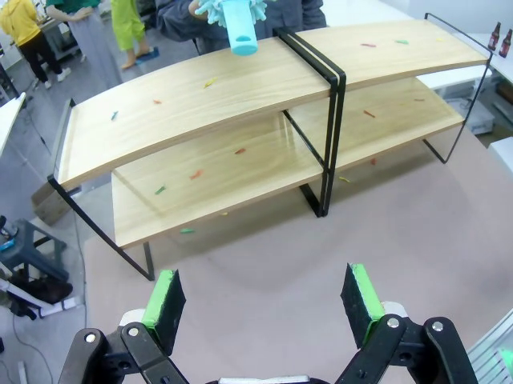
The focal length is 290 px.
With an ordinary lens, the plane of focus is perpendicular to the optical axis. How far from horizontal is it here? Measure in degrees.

36 degrees

